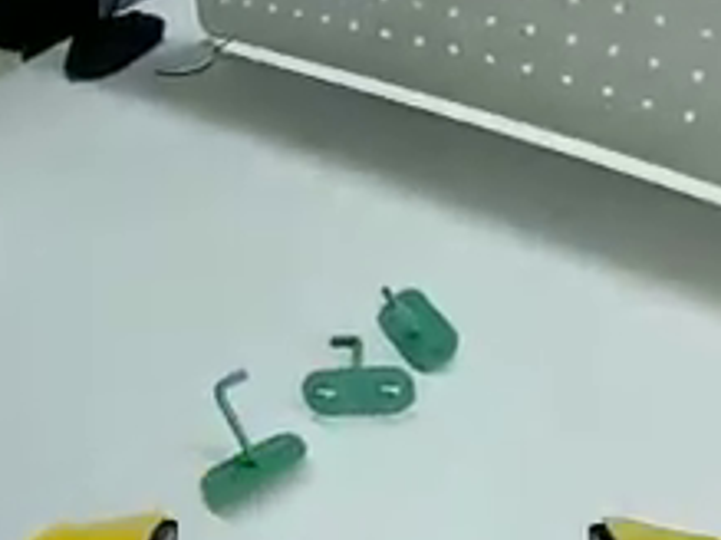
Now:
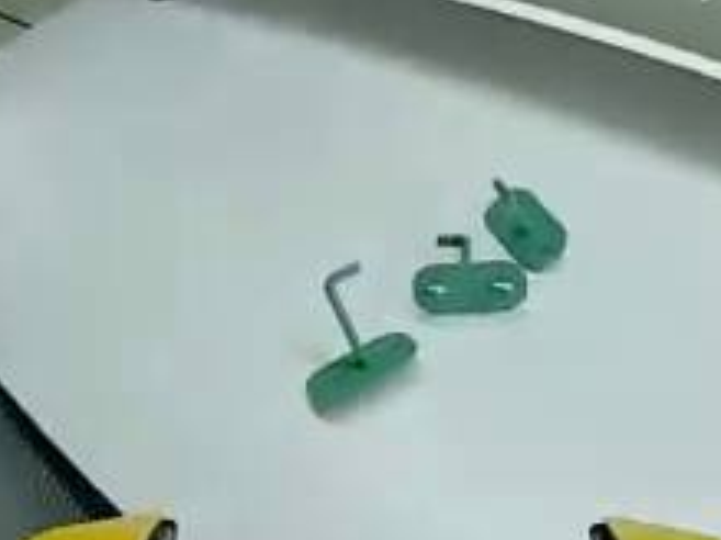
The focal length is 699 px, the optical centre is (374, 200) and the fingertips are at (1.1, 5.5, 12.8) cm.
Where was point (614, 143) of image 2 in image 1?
[505, 239]
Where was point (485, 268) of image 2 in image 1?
[374, 373]
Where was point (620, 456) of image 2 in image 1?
out of view
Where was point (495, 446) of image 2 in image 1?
out of view
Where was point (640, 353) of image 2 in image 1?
[529, 452]
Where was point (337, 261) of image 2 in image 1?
[226, 369]
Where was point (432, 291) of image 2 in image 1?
[322, 394]
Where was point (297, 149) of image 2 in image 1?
[199, 245]
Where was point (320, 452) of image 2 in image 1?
out of view
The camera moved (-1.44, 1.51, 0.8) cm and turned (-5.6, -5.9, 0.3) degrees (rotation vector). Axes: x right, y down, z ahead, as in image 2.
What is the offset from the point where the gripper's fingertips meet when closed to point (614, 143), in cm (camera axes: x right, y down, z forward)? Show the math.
Match in image 1: (505, 239)
Lens distortion: too large to triangulate
Estimated depth ≈ 34.6 cm
Right of the camera ≈ 12.4 cm
Down from the camera ≈ -3.0 cm
From the fingertips = (right, down, depth) - fingertips = (12.4, -3.0, 34.6) - (1.1, 5.5, 12.8) = (11.3, -8.5, 21.8) cm
Between the fingers? no
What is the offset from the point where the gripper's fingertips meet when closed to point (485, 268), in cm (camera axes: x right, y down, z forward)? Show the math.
Match in image 1: (374, 373)
Lens distortion: small
Without the rotation = (374, 373) rotated by (5.6, 5.9, -0.3) degrees = (446, 302)
Shift in x = 446 - 485 = -39 px
Pixels from centre = 446 - 374 = 72 px
Depth = (focal length × move right - pixels from centre × move ahead) / shift = (699 × (-1.44) - 72 × 0.8) / (-39) = (-1006.56 - 57.6) / (-39) = -1064.16 / (-39) = 27.3 cm
Right of the camera = (x - centre x) × depth / focal length = (485 - 374) × 27.3 / 699 = 4.3 cm
Down from the camera = (y - centre y) × depth / focal length = (268 - 200) × 27.3 / 699 = 2.7 cm
From the fingertips = (right, down, depth) - fingertips = (4.3, 2.7, 27.3) - (1.1, 5.5, 12.8) = (3.2, -2.8, 14.5) cm
Between the fingers? no
